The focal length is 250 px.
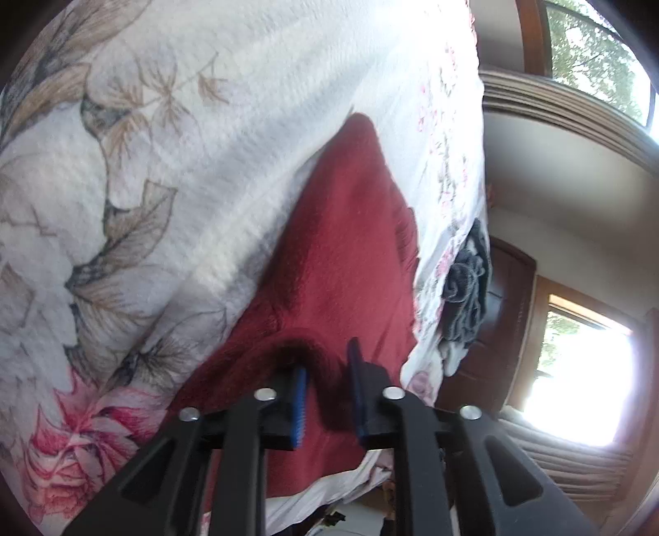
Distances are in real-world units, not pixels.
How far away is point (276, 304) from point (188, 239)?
2.51 inches

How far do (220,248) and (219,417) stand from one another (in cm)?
7.0

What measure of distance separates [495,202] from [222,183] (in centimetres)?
232.0

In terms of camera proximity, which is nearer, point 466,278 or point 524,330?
point 466,278

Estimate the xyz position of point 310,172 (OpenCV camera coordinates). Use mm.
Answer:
(-12, -67, 147)

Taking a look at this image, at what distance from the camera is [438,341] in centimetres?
95.7

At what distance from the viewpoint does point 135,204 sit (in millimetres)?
62

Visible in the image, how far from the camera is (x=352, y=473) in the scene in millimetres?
625

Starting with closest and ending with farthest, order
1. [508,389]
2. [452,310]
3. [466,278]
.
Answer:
[466,278]
[452,310]
[508,389]

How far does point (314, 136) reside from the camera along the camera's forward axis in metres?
0.130

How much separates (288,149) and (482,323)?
156.9 cm

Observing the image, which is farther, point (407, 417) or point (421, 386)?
point (421, 386)

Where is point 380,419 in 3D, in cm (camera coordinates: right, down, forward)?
(1.6, 4.4, 7.0)

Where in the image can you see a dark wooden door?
(507, 313)

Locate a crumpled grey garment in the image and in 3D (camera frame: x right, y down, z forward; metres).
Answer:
(470, 285), at (0.482, 0.016, 0.778)

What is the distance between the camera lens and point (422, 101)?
0.309 m

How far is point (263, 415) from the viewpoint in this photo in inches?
2.77

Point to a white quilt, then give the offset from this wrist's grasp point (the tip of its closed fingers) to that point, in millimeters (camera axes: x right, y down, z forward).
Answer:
(214,136), offset (-45, -91, -51)

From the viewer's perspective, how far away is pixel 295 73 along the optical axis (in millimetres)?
100

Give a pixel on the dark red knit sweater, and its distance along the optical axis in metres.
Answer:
[342, 248], 0.174 metres

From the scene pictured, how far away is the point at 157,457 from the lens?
44 mm
